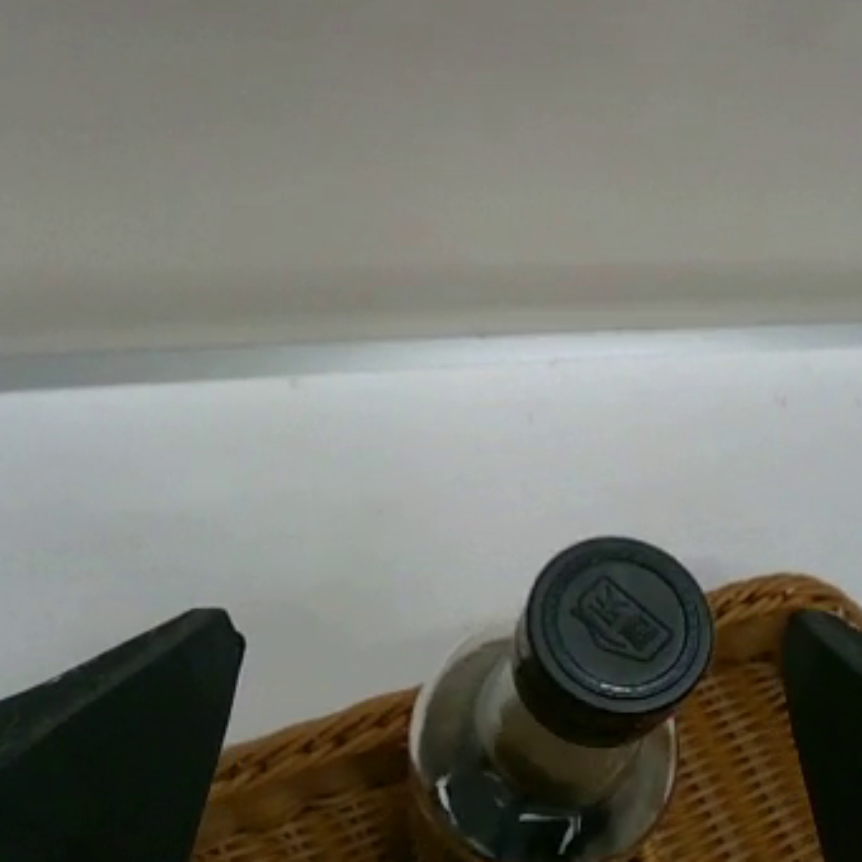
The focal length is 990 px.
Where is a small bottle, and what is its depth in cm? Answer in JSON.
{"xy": [574, 769], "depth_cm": 19.7}
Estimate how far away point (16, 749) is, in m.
0.09
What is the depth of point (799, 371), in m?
0.53
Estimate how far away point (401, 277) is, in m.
0.49
